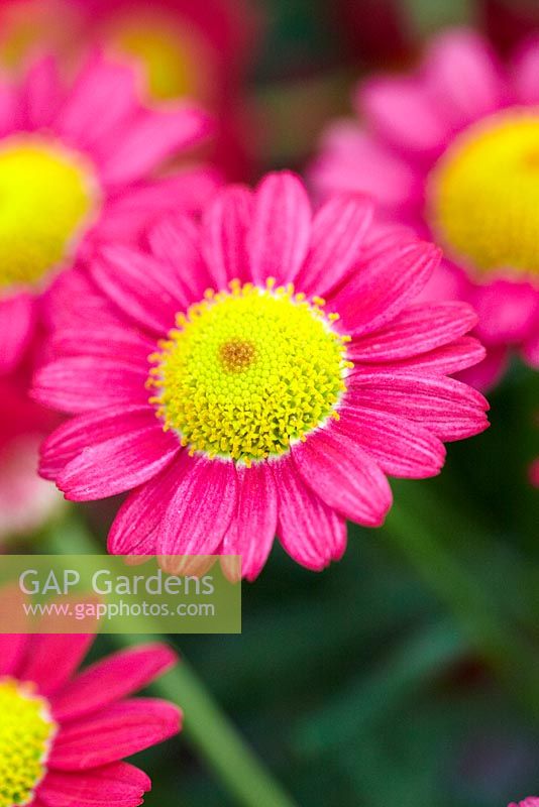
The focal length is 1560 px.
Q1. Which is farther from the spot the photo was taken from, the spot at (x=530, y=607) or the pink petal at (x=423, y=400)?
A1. the spot at (x=530, y=607)

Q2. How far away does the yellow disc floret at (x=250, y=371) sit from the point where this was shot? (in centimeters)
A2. around 15 cm

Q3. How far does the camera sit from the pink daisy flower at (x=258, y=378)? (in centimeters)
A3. around 15 cm

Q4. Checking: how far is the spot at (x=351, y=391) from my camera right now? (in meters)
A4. around 0.15 m

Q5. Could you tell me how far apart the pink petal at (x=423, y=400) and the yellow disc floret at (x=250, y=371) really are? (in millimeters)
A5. around 17 mm

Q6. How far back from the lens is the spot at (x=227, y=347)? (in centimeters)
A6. around 15 cm

